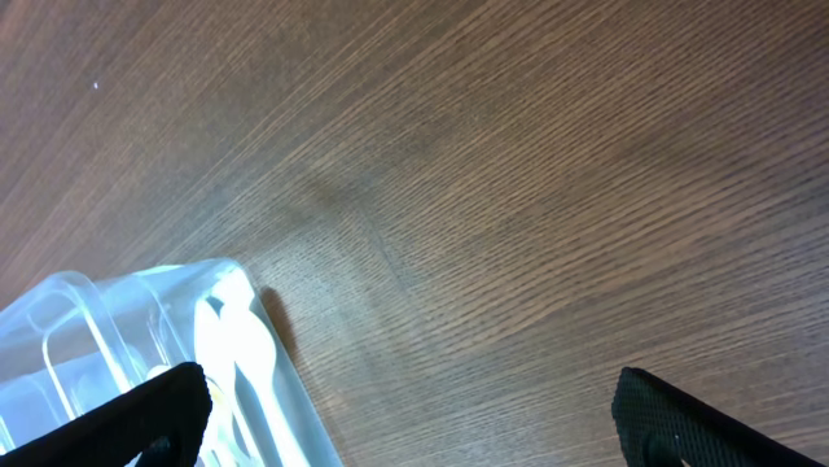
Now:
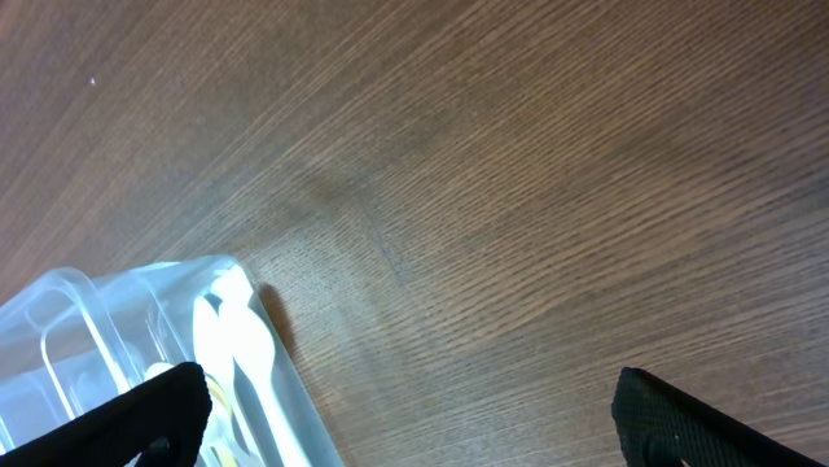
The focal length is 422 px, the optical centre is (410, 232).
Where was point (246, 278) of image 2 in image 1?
[248, 281]
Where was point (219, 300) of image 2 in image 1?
[220, 303]
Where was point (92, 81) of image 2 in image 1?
[95, 85]
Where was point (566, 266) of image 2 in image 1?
[567, 271]
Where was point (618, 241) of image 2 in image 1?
[618, 246]
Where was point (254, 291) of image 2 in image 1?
[255, 294]
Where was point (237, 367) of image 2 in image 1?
[238, 371]
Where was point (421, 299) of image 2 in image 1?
[422, 302]
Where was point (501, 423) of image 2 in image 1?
[502, 427]
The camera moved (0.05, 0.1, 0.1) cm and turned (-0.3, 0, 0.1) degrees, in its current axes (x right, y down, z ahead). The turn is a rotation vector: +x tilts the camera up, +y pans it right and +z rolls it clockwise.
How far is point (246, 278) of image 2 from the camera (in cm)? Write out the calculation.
In image 1: (248, 281)
Lens distortion: small
Corrected for the turn = (248, 281) rotated by (0.3, 0, -0.1) degrees = (248, 279)
Parallax in x = 248 - 246 = 2 px, too small to triangulate
Depth by eye ≈ 26.7 cm
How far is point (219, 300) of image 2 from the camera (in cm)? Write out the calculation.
In image 1: (220, 303)
Lens distortion: small
Corrected for the turn = (220, 303) rotated by (0.3, 0, -0.1) degrees = (220, 301)
Parallax in x = 220 - 219 = 1 px, too small to triangulate
Depth by eye ≈ 27.1 cm
